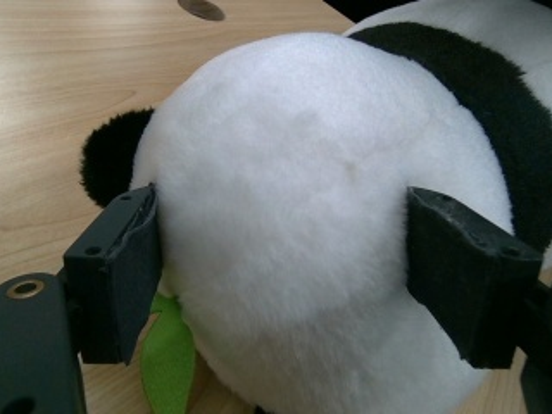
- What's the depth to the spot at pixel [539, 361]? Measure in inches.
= 2.6
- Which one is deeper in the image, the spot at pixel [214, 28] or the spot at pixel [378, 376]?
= spot at pixel [214, 28]
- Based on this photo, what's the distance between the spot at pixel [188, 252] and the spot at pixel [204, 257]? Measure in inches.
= 0.2
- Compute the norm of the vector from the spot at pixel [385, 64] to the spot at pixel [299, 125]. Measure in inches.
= 1.6
